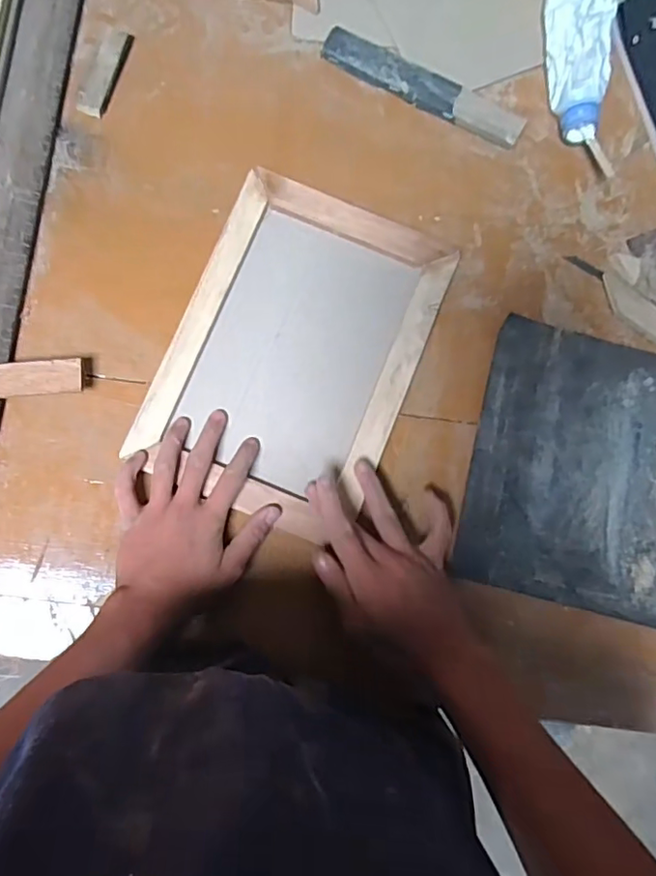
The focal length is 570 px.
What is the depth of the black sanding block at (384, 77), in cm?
55.1
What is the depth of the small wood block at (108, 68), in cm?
54.4
